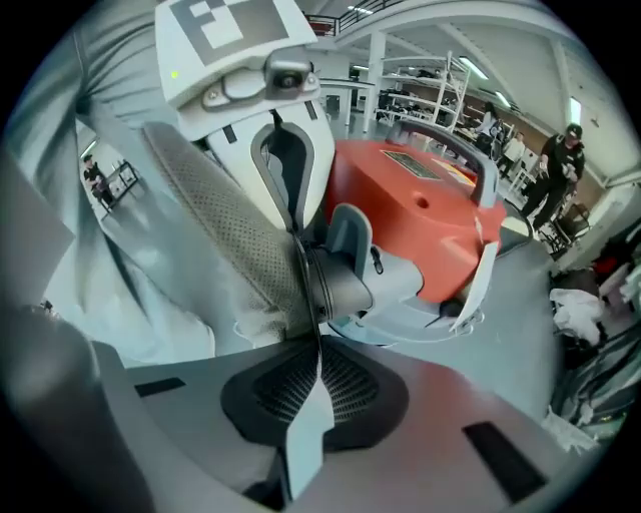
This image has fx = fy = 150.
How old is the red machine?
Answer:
Can't tell from the photo.
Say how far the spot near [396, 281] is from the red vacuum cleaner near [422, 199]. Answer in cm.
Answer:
6.7 centimetres.
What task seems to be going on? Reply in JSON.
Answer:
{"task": "handling a red machine that looks like a vacuum cleaner"}
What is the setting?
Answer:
It is a large indoor space with white beams, ceiling lights and people in the background.
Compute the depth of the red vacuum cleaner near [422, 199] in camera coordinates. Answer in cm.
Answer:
9.6 centimetres.
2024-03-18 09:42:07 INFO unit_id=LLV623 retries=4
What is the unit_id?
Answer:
LLV623
